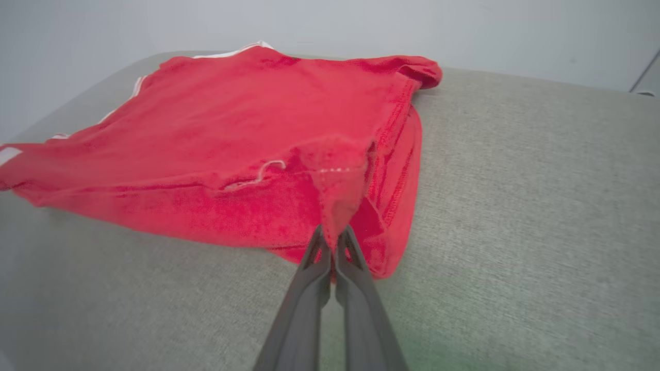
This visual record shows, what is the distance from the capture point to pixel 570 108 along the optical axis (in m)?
0.235

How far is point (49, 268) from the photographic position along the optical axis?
208 millimetres

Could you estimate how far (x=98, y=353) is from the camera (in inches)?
6.24

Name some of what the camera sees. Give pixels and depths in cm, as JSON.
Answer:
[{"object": "garment", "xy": [402, 185], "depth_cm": 18.6}]

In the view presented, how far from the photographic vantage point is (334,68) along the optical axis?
12.17 inches

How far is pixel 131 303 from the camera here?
17.5 cm

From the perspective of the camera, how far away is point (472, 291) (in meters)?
0.146

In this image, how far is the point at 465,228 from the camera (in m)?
0.168

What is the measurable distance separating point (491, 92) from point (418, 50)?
294 mm

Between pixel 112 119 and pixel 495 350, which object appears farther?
pixel 112 119

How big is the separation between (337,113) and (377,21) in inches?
14.19

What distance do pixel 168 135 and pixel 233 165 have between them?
10.0cm

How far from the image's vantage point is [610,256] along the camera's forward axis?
0.146 metres

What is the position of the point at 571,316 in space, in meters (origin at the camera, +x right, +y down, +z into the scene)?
(0.131, 0.071, 0.132)

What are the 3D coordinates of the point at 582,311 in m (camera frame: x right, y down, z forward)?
(0.139, 0.069, 0.132)

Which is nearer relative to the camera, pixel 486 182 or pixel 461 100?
pixel 486 182

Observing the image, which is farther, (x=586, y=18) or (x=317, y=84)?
(x=586, y=18)

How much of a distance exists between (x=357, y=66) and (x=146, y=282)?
0.293 meters
